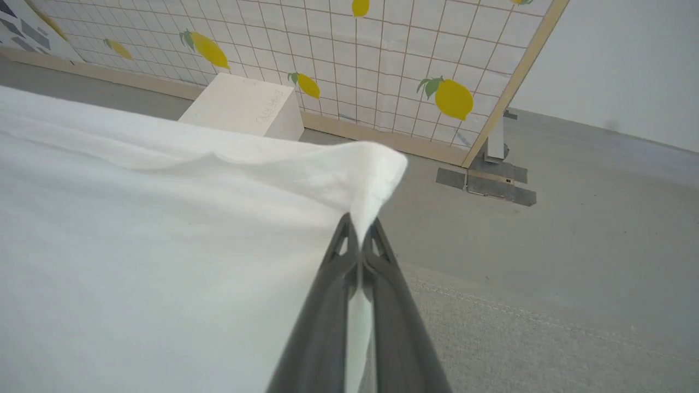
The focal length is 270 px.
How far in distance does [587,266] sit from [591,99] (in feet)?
1.339

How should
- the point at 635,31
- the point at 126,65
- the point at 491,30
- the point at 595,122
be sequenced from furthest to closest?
1. the point at 126,65
2. the point at 595,122
3. the point at 635,31
4. the point at 491,30

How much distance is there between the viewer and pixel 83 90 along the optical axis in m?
0.921

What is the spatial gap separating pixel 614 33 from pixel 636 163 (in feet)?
1.326

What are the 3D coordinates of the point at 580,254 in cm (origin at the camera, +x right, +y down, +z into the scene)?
(52.4, 13.2, 59.2)

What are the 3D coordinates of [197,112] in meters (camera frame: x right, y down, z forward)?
(-0.366, -0.201, 0.640)

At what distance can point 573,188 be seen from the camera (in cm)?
67.8

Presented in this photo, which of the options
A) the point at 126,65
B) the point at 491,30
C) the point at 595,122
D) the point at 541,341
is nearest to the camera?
the point at 541,341

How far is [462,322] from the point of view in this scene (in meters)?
0.215

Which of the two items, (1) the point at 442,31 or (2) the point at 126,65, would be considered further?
(2) the point at 126,65

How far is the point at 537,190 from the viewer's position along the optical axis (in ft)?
2.219

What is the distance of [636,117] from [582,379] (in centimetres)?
77.5

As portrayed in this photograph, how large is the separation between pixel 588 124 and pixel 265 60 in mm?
851

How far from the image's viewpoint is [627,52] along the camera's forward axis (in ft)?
1.742

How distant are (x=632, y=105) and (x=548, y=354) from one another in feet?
2.475

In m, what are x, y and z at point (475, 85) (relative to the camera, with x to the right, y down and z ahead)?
(0.245, -0.213, 0.515)

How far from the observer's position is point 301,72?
630 mm

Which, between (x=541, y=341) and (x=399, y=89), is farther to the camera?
(x=399, y=89)

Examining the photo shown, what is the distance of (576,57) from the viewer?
57.5 centimetres

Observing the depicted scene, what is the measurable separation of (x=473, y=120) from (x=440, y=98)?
0.091 m

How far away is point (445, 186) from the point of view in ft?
2.257

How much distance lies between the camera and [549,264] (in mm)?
582

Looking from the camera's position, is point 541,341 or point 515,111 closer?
point 541,341
